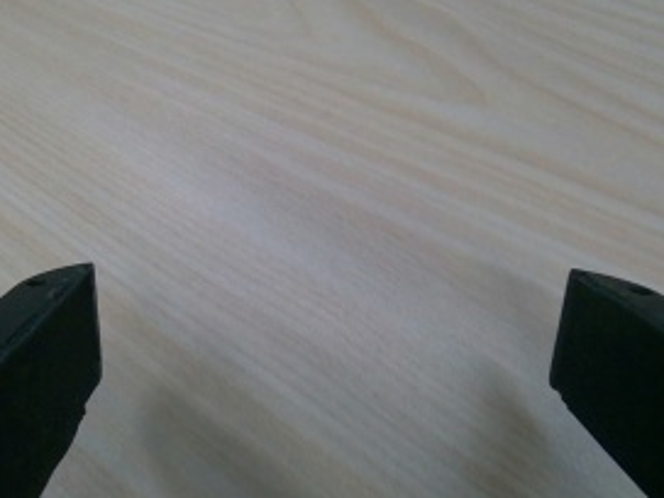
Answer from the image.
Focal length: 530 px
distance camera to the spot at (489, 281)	12.7 centimetres
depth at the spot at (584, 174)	14.4 centimetres
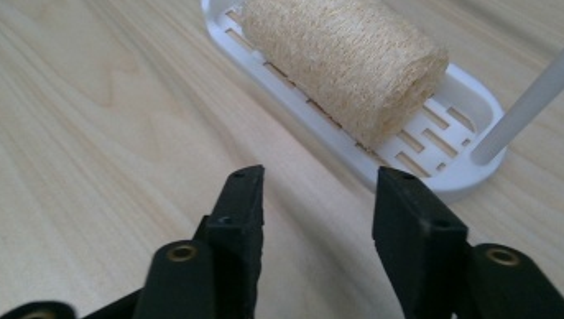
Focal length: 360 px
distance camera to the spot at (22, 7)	20.9 centimetres
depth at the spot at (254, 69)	17.7 centimetres
